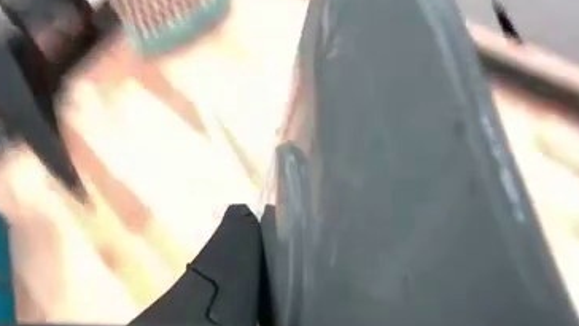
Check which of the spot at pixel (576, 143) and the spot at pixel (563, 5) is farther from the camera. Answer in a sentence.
The farther one is the spot at pixel (563, 5).
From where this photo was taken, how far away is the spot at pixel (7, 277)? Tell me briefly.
571 mm, roughly.
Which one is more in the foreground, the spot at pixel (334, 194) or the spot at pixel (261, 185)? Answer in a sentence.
I'd say the spot at pixel (334, 194).
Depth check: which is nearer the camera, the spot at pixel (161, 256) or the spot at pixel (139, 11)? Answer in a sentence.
The spot at pixel (161, 256) sits closer.
